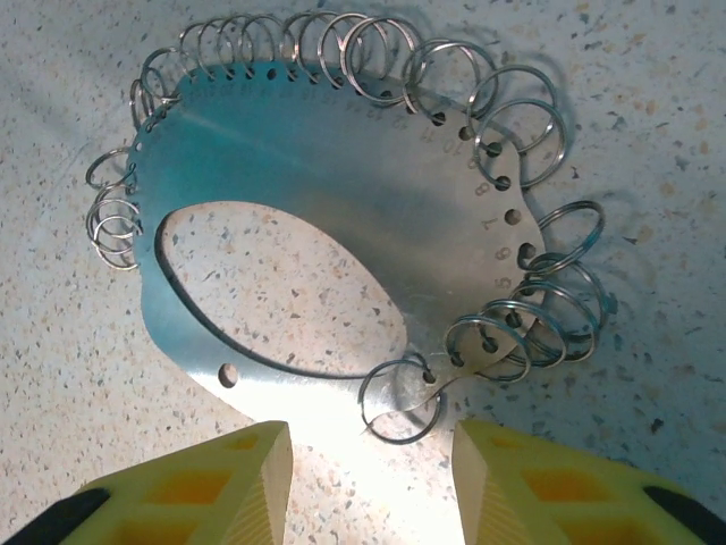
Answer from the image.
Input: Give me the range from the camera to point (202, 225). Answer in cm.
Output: ~17 cm.
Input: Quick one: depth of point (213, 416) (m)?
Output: ~0.16 m.
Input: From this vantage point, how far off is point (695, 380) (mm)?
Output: ~99 mm.
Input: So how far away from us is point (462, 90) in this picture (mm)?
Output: ~130 mm.
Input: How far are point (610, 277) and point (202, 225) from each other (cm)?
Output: ~14 cm.
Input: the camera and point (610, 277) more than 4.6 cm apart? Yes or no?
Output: Yes.
